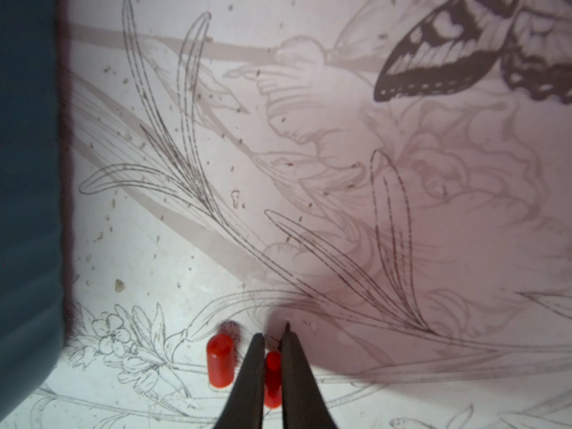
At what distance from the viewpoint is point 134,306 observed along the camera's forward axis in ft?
0.352

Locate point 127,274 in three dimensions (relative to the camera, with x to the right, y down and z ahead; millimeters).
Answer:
(-71, 25, 104)

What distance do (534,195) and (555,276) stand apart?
0.026 metres

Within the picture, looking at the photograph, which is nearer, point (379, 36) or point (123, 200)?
point (379, 36)

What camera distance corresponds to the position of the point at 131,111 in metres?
0.089

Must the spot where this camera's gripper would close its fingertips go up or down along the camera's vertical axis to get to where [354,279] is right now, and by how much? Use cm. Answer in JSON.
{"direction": "up", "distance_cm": 2.7}

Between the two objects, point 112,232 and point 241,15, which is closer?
point 241,15

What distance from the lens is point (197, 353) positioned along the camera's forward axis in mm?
108

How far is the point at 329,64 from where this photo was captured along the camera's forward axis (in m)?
0.076

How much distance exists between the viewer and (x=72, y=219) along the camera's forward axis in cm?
10.3

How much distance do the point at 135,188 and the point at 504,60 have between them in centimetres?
12.9

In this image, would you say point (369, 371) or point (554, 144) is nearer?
point (554, 144)

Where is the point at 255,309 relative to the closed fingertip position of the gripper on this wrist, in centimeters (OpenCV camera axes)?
(-0.8, -1.3, 0.2)

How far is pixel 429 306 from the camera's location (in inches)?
3.46

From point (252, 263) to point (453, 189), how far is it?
73 mm

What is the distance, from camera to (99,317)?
0.112m

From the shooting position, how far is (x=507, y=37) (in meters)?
0.069

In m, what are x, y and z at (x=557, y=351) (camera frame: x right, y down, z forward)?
(0.089, 0.042, 0.085)

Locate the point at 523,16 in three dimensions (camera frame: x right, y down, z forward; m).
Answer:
(0.064, -0.050, 0.068)

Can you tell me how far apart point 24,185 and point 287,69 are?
0.097 meters

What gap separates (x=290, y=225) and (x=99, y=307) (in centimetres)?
10.1

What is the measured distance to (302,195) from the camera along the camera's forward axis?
8.6cm

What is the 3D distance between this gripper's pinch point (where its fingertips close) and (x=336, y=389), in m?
0.031

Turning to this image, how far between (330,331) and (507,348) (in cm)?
5.9

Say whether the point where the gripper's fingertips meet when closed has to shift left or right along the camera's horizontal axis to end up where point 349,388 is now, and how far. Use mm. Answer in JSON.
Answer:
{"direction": "right", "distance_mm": 30}
